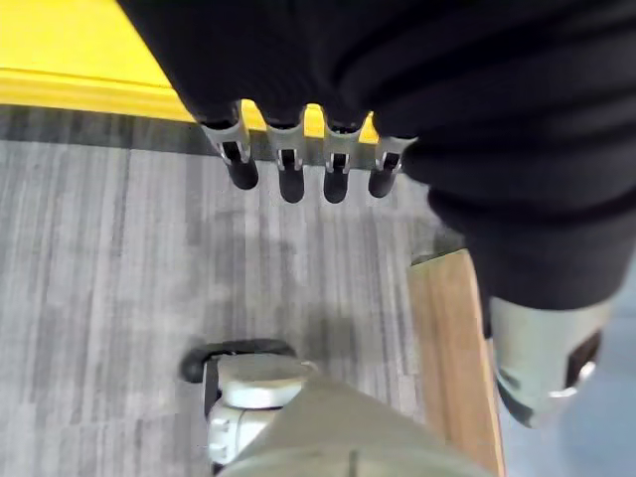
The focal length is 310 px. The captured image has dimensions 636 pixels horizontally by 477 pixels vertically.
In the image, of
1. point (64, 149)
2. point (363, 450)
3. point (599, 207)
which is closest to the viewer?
point (599, 207)

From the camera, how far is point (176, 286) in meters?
0.573

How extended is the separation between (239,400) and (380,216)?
521mm

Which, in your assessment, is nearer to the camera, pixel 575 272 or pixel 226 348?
pixel 575 272

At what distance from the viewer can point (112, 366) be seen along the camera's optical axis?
0.529 metres

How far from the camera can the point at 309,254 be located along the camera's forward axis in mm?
653

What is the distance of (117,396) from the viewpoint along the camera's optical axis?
52.5cm

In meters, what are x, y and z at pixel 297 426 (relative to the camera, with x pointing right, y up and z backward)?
(-0.017, -0.105, -0.191)

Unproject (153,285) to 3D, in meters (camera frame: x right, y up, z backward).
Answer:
(-0.312, -0.053, -0.564)

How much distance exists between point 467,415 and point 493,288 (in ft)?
1.784

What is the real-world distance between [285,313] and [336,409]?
1.358ft

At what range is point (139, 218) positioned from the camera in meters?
0.571

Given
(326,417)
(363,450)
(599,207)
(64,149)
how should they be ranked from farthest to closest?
(64,149)
(326,417)
(363,450)
(599,207)

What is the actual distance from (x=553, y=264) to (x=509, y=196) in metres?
0.019

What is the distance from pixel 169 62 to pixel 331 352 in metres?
0.615

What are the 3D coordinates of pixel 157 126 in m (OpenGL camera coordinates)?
(-0.323, 0.250, -0.598)

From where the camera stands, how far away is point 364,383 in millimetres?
647

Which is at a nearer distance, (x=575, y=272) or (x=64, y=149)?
(x=575, y=272)

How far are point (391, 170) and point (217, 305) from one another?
500mm

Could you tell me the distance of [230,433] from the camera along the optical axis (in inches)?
11.38

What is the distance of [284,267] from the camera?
633mm

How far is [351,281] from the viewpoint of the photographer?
67.2 cm

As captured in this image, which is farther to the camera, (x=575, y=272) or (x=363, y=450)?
(x=363, y=450)
